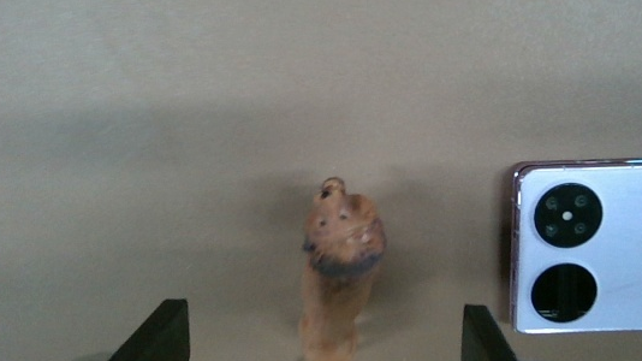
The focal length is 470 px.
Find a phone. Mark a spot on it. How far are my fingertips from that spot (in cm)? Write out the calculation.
Where the fingertips would meet: at (326, 333), depth ≈ 16.4 cm
Phone: at (594, 220), depth ≈ 21.3 cm
Forward = object depth - fingertip depth = 21.3 - 16.4 = 4.9 cm
Right of the fingertips ≈ 12.0 cm
Down from the fingertips ≈ -3.3 cm
Distance = sqrt(forward^2 + right^2 + down^2) = sqrt(4.9^2 + 12.0^2 + (-3.3)^2) = 13.4 cm
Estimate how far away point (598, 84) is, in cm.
22.0
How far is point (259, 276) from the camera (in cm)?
25.0
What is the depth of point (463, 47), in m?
0.220
